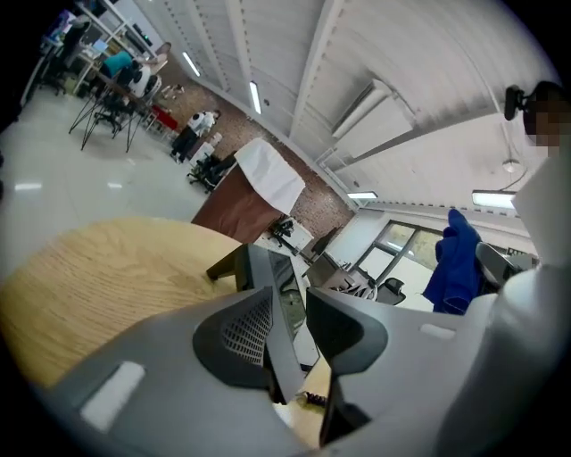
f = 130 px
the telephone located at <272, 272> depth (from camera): 0.18 meters
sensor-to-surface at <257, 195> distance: 0.74 meters
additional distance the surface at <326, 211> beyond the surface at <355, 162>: 1.75 meters
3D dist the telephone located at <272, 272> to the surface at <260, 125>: 5.05 meters
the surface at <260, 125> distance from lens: 3.85 meters
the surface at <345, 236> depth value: 4.24 meters
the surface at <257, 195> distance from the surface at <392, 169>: 2.91 meters
